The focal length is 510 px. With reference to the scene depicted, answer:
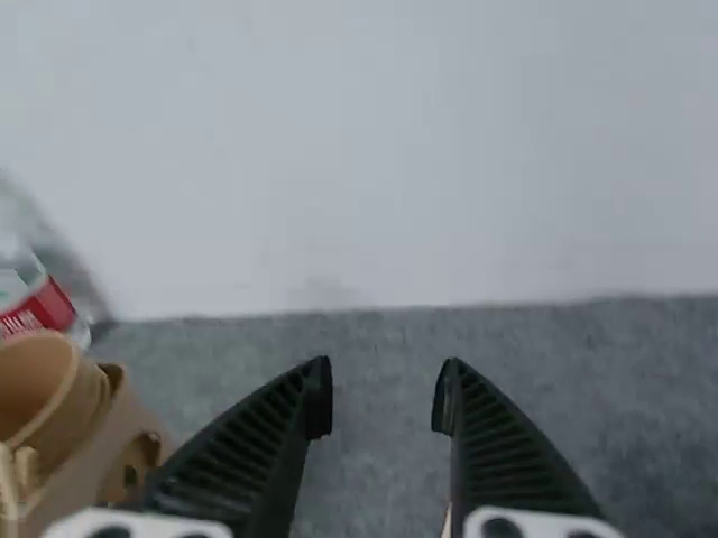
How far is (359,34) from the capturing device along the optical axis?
1.036ft

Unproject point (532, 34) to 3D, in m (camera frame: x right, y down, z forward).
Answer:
(0.105, -0.136, 0.302)

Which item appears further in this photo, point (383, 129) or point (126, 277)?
point (126, 277)

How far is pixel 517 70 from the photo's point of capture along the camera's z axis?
1.042ft

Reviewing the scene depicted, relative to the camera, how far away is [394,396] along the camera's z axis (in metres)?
0.37

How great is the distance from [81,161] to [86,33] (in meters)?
0.11

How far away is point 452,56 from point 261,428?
282 mm

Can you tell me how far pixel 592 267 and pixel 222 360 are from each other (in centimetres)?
31.6

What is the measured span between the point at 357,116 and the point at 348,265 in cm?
13.5

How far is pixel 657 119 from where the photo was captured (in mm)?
327

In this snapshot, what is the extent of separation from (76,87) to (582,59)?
33.9 cm

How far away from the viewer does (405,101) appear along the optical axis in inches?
13.39

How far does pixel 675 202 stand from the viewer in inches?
14.16

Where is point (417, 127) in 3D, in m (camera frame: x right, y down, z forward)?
(0.044, -0.095, 0.351)

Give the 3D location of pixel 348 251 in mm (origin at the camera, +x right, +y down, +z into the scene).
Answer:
(-5, -11, 430)

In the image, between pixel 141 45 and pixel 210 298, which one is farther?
pixel 210 298

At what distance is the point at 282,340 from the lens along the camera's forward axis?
443 mm

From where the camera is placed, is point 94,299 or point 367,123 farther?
point 94,299

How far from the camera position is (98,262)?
482mm

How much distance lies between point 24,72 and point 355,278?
29.1cm

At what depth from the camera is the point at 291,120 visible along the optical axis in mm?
359
